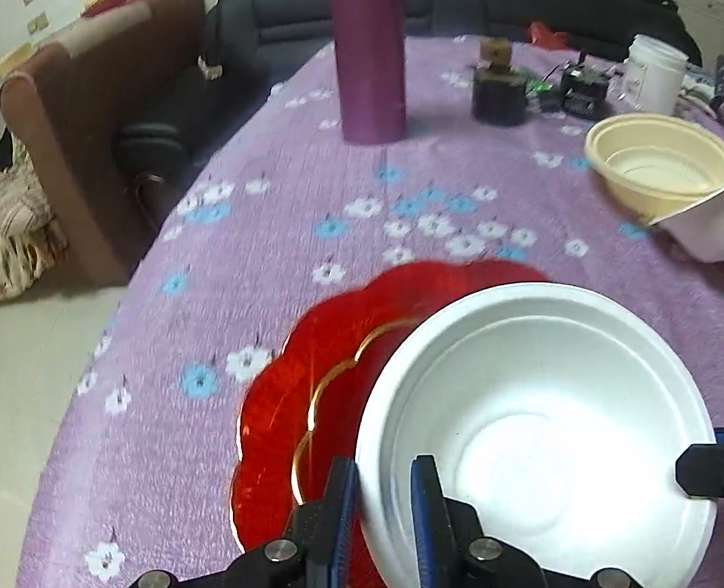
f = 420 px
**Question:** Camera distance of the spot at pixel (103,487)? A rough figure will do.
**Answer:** The spot at pixel (103,487) sits about 0.18 m away.

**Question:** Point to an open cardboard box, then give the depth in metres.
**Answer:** I can't spot any open cardboard box.

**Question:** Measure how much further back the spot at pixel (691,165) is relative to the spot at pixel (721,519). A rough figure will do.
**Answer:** It's 0.16 m deeper.

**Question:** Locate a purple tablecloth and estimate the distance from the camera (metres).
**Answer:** (225,283), 0.27 m

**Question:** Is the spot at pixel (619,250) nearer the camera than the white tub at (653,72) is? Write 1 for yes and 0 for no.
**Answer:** 1

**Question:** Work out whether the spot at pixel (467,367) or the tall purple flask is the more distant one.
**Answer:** I think the tall purple flask.

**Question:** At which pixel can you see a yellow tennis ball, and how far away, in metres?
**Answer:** There isn't a yellow tennis ball in this view.

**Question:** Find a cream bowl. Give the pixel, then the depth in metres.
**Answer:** (653,164), 0.33 m

